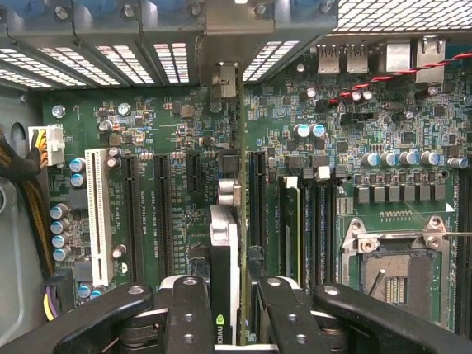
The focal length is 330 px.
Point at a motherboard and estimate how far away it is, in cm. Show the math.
Position in the image: (353, 174)
Edges: (48, 169), (461, 197)
Size in pixels = √((461 − 48)² + (197 − 169)²) = 414 px
Real size ≈ 27.9 cm
Depth = focal length × real size / size in pixels = 330 × 27.9 / 414 = 22.2 cm
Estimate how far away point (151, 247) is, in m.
0.215
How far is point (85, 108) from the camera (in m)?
0.208
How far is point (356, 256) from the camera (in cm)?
22.0
